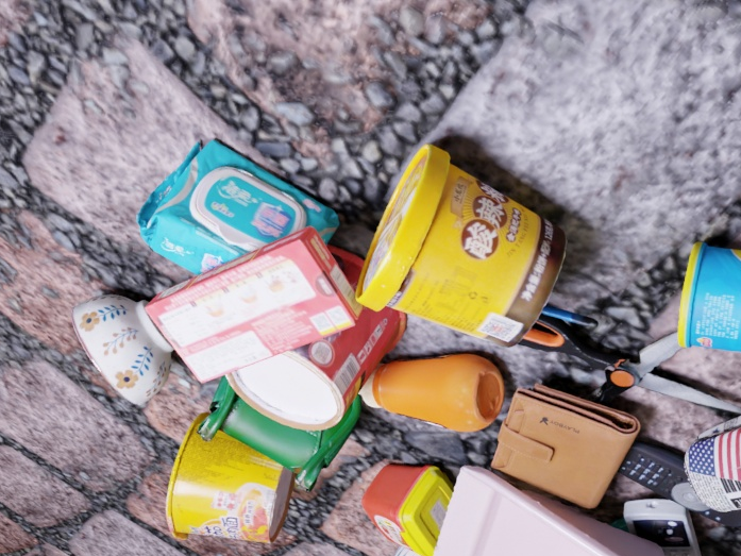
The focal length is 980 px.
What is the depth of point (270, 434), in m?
0.882
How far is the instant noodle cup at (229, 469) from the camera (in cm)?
106.3
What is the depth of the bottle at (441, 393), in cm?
86.4
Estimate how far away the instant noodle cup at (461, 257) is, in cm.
68.0
